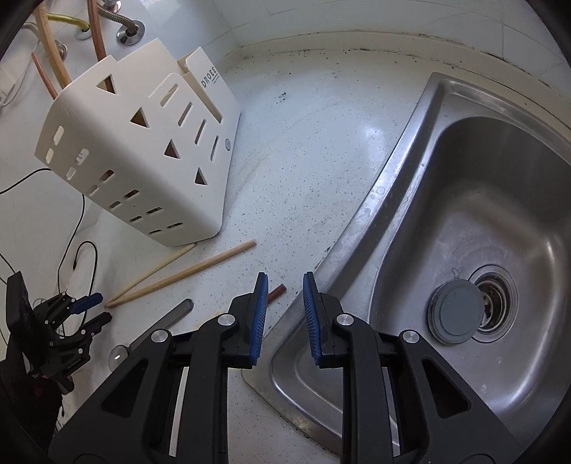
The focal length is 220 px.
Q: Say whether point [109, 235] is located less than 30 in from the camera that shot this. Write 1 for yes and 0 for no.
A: 1
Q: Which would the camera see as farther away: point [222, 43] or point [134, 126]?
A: I think point [222, 43].
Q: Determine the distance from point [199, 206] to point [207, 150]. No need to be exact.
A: About 2 in, straight-line.
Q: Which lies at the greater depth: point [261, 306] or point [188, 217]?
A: That's point [188, 217].
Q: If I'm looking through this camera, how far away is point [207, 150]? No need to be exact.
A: Point [207, 150] sits about 7 in away.
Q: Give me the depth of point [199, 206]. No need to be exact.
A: It's about 6 in away.
